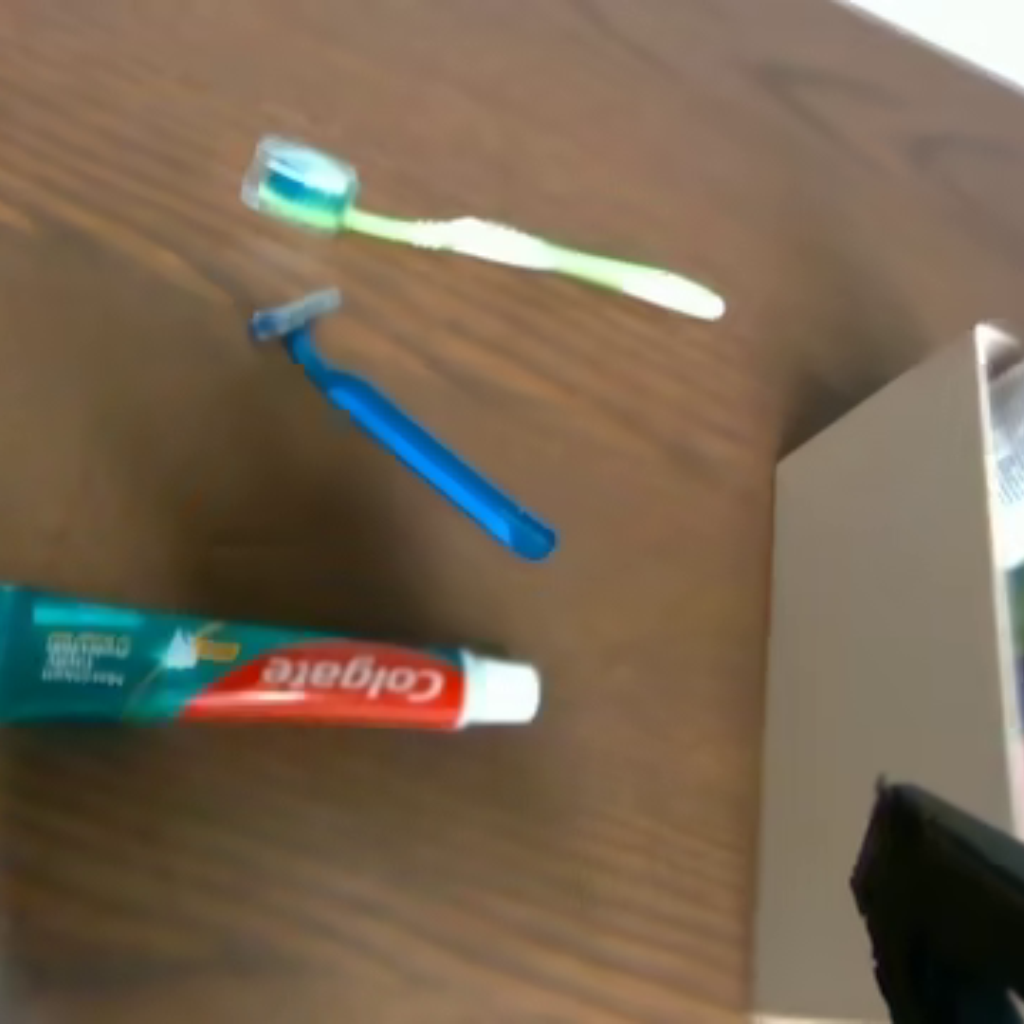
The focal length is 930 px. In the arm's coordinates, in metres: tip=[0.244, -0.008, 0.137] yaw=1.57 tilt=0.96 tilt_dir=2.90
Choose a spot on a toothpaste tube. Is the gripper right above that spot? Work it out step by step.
Toothpaste tube: pixel (83, 664)
Spot straight below the gripper: (190, 913)
Offset right in the image ≈ -0.033 m
Offset up in the image ≈ 0.055 m
Image right, in the arm's axes = (cos(yaw), sin(yaw)) = (cos(1.57), sin(1.57)) = (0.001, 1.000)
Image up, in the arm's axes = (-sin(yaw), cos(yaw)) = (-1.000, 0.001)
Move = offset right * image right + offset up * image up = -0.033 * (0.001, 1.000) + 0.055 * (-1.000, 0.001) = (-0.055, -0.033) m
Target = tip + move = (0.244, -0.008) + (-0.055, -0.033) = (0.189, -0.041) m
Length of the move = sqrt((-0.055)^2 + (-0.033)^2) = 0.064 m
Lined up (within 0.02 m)? 0.064 >= 0.02, so no
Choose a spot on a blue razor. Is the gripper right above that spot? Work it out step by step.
Blue razor: pixel (277, 325)
Spot straight below the gripper: (190, 913)
Offset right in the image ≈ 0.005 m
Offset up in the image ≈ 0.163 m
Image right, in the arm's axes = (cos(yaw), sin(yaw)) = (cos(1.57), sin(1.57)) = (0.001, 1.000)
Image up, in the arm's axes = (-sin(yaw), cos(yaw)) = (-1.000, 0.001)
Move = offset right * image right + offset up * image up = 0.005 * (0.001, 1.000) + 0.163 * (-1.000, 0.001) = (-0.163, 0.005) m
Target = tip + move = (0.244, -0.008) + (-0.163, 0.005) = (0.081, -0.003) m
Length of the move = sqrt((-0.163)^2 + 0.005^2) = 0.163 m
Lined up (within 0.02 m)? 0.163 >= 0.02, so no
